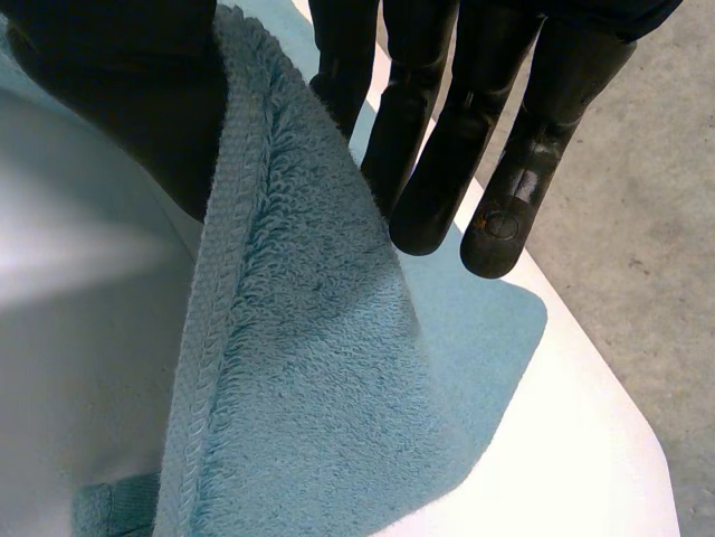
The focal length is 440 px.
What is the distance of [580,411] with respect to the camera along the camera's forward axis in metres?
0.437

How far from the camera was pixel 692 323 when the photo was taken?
566 mm

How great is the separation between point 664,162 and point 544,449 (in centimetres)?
41.7

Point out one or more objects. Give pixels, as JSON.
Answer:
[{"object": "towel", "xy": [303, 379]}]

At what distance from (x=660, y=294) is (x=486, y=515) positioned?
476 millimetres

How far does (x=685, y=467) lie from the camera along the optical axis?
1.984 ft

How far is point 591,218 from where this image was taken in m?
0.598

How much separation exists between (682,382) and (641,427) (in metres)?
0.084

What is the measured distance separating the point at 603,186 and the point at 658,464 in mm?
359

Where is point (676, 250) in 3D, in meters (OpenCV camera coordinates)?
(0.413, -0.019, 0.557)

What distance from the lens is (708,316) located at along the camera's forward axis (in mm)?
555

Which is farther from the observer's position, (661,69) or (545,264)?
(545,264)

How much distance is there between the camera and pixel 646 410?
0.613 metres

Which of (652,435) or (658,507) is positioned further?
(652,435)

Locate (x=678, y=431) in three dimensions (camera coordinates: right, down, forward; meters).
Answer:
(0.447, 0.229, 0.599)

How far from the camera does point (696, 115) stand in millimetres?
519

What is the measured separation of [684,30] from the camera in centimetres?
50.8
